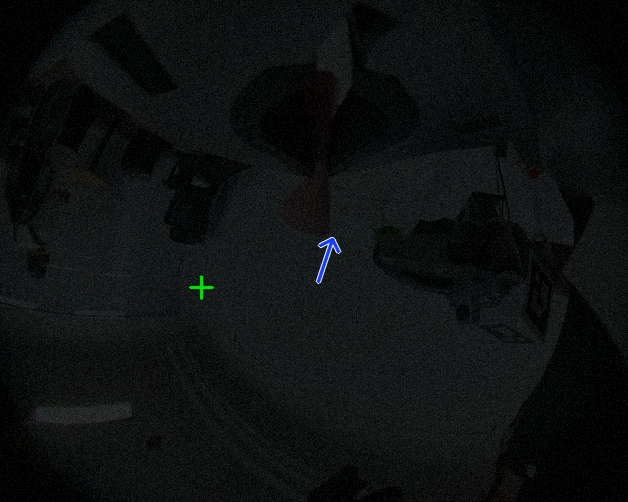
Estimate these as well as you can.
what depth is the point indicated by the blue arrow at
1005 millimetres

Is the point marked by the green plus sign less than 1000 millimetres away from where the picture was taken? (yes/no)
no

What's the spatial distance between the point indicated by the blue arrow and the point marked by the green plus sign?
2318 millimetres

